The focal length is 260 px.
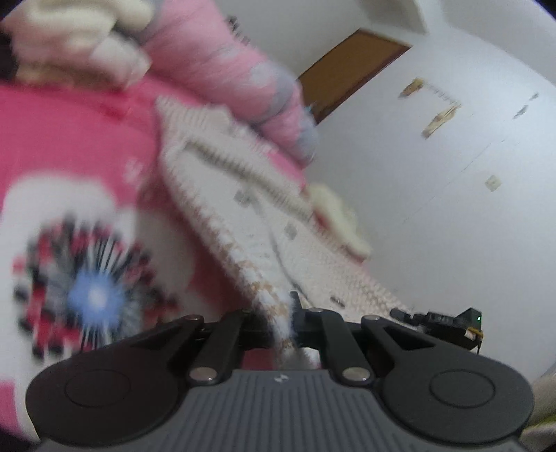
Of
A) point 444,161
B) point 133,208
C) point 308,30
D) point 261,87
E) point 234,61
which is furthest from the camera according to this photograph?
point 308,30

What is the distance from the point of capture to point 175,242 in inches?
9.00

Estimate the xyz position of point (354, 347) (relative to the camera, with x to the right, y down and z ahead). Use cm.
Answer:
(2.3, 3.5, 7.2)

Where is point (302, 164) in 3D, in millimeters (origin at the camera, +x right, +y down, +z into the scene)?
(107, -355, 1266)

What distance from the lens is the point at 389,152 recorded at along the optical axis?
1.72 meters

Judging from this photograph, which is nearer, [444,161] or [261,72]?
[261,72]

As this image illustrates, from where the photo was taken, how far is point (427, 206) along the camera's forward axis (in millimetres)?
1476

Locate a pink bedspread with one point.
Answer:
[70,132]

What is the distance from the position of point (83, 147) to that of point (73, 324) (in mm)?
194

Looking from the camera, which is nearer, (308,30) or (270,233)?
(270,233)

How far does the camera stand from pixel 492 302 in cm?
108.5

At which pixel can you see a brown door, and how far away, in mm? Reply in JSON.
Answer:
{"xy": [351, 66], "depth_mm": 2179}

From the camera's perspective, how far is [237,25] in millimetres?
1923

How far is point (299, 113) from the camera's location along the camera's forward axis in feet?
3.48

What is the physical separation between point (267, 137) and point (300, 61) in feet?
7.11

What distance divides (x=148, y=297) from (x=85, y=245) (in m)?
0.06

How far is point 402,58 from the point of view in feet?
5.95

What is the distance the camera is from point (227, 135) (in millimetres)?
541

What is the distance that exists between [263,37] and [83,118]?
2.71 meters

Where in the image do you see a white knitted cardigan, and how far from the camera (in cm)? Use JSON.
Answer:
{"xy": [250, 209], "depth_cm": 40.8}
